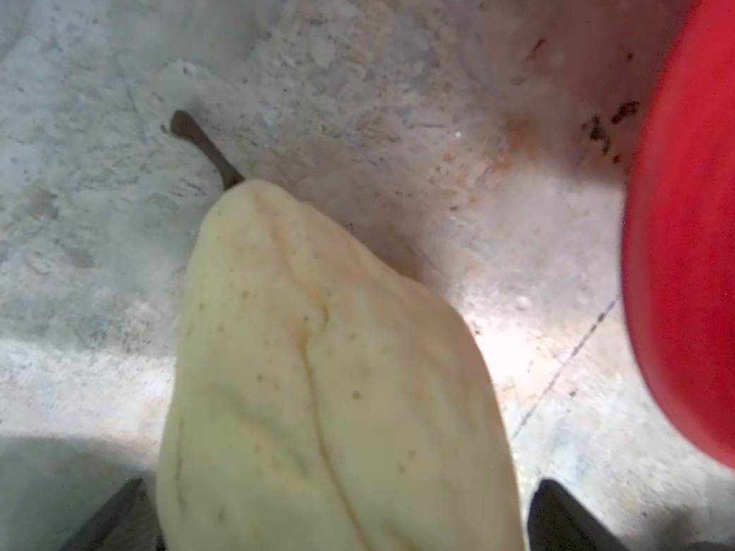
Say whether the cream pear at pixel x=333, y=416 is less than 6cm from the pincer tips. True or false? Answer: true
